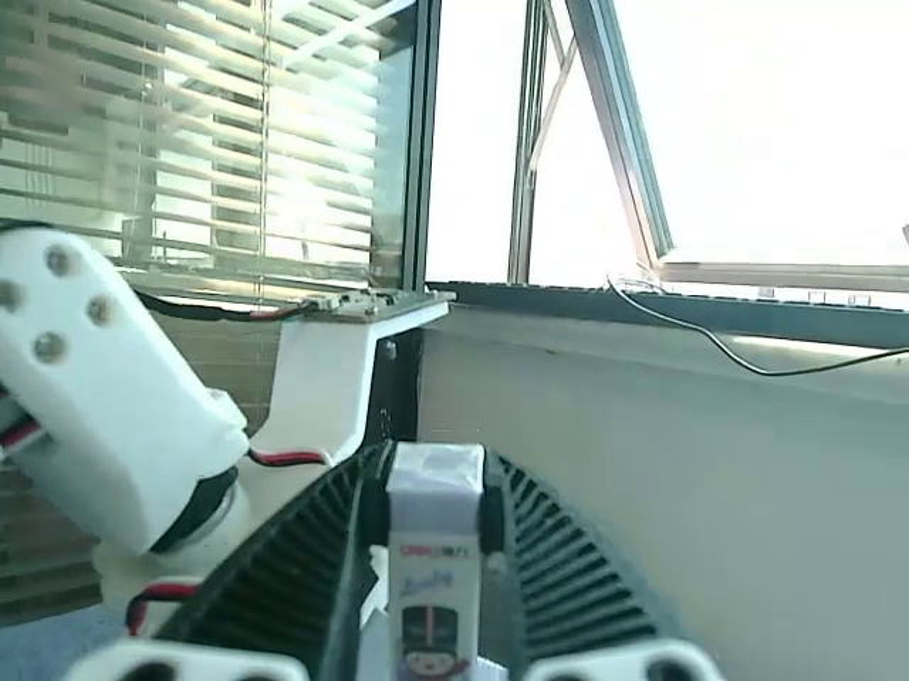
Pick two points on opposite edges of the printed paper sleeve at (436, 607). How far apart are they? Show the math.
Real span ≈ 1.7 cm
Edge pixels: (389, 606), (477, 608)
Span in pixels = √((477 - 389)² + (608 - 606)²) = 88 px
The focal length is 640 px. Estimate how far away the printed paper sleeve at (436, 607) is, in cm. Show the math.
Depth = focal length · real span / span in pixels = 640 · 1.7 / 88 = 12.4 cm
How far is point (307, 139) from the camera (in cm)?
69.5
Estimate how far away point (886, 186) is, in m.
0.76
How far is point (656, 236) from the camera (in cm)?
102.4
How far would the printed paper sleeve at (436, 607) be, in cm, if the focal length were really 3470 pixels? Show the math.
Depth = focal length · real span / span in pixels = 3470 · 1.7 / 88 = 67.0 cm
